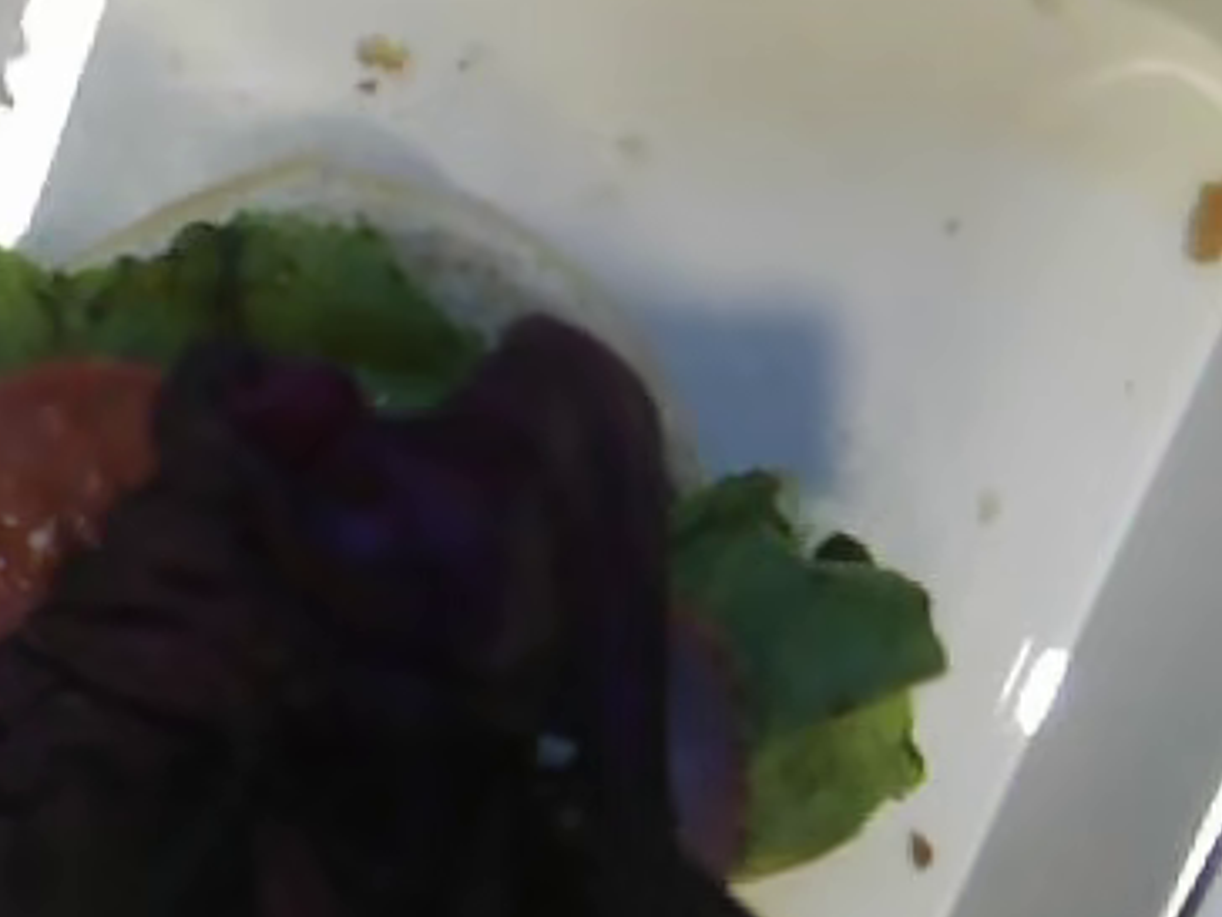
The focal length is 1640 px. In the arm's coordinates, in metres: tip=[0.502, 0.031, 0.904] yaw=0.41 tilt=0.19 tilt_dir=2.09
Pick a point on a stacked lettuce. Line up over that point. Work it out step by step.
Stacked lettuce: pixel (804, 646)
Spot straight below the gripper: (386, 860)
Gap right in the image ≈ 0.037 m
Gap up in the image ≈ 0.008 m
Image right, in the arm's axes = (cos(yaw), sin(yaw)) = (cos(0.41), sin(0.41)) = (0.917, 0.399)
Image up, in the arm's axes = (-sin(yaw), cos(yaw)) = (-0.399, 0.917)
Move = gap right × image right + gap up × image up = 0.037 × (0.917, 0.399) + 0.008 × (-0.399, 0.917) = (0.031, 0.022) m
Goal = tip + move = (0.502, 0.031) + (0.031, 0.022) = (0.533, 0.053) m
Distance to move = √(0.031² + 0.022²) = 0.038 m
Already lined up (within 0.02 m)? 0.038 ≥ 0.02, so no
